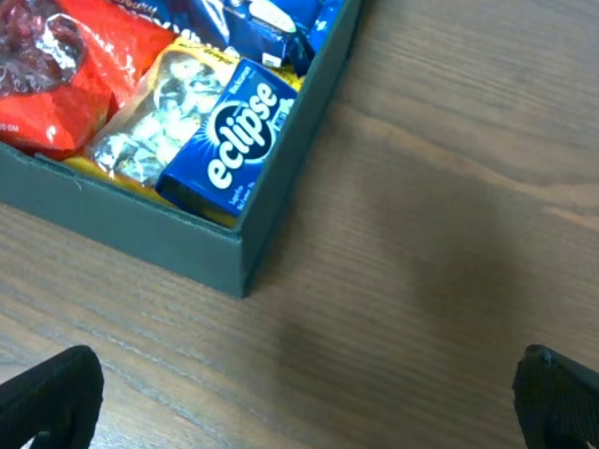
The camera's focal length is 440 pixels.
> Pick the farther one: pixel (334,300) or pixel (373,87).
Pixel (373,87).
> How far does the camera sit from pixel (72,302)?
205 mm.
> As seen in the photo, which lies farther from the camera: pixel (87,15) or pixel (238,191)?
Pixel (87,15).
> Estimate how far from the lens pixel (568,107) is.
295 mm.
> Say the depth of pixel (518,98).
293 mm.
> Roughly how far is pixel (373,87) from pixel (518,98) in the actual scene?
101 mm.
